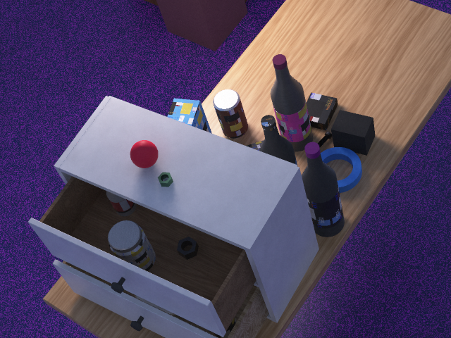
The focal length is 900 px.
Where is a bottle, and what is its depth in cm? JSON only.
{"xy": [290, 106], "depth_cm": 204.4}
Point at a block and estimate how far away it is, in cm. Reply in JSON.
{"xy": [353, 132], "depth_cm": 209.9}
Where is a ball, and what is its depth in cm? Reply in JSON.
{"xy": [144, 153], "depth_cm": 178.9}
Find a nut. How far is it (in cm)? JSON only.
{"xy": [165, 182], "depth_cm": 178.6}
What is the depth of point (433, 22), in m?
2.329
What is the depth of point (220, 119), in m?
2.196
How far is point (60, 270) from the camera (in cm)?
197.7
